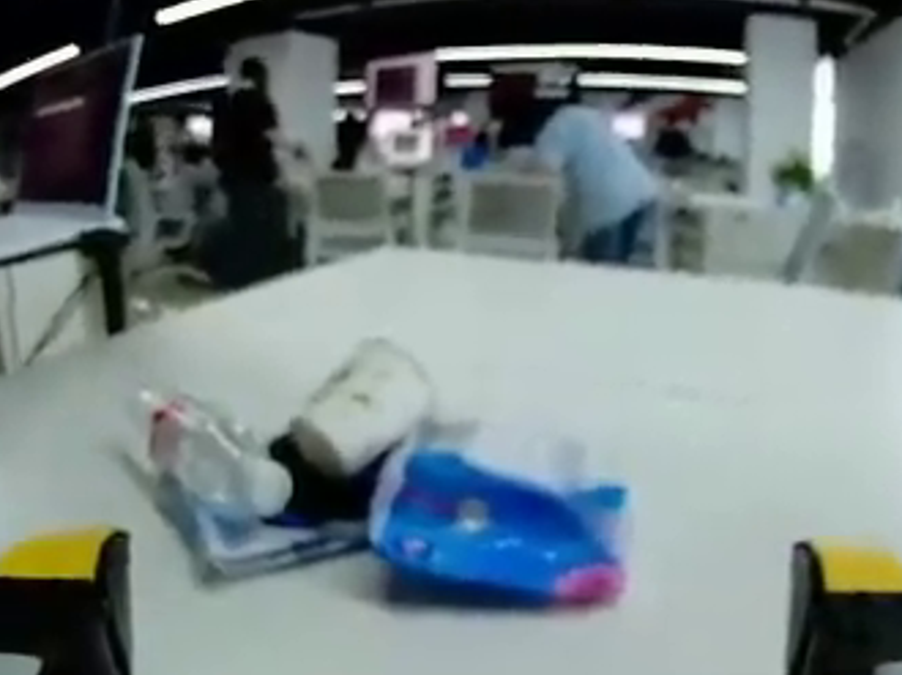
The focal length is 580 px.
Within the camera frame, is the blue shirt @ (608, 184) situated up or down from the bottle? up
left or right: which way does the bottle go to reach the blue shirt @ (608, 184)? right
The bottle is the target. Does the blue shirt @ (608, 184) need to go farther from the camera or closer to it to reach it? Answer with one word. closer
